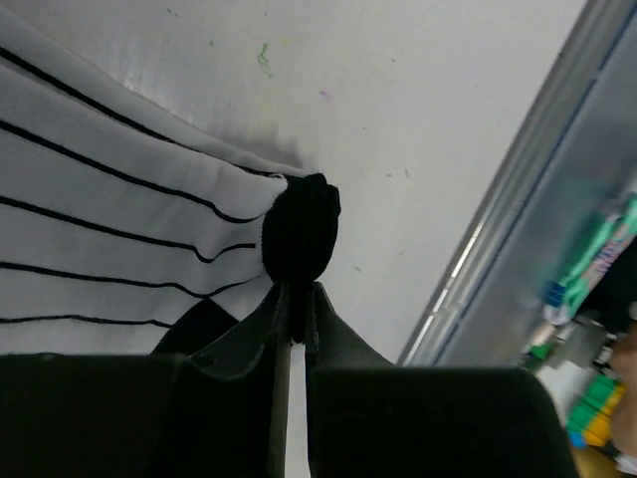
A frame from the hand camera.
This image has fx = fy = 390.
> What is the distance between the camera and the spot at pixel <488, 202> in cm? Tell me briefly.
Roughly 29.5 centimetres.
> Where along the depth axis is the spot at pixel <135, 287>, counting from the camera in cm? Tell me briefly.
The depth is 12.7 centimetres.
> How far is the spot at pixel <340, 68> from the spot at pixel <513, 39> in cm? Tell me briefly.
About 12.6 centimetres.
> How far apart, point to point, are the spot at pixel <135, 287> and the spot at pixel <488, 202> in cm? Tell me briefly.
That's roughly 25.7 centimetres.
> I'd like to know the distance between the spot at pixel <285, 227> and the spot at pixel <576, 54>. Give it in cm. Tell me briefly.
roughly 26.3 centimetres
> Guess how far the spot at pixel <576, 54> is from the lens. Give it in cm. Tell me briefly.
It's roughly 26.7 centimetres from the lens.
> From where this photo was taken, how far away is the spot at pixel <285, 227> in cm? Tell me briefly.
The depth is 13.5 centimetres.
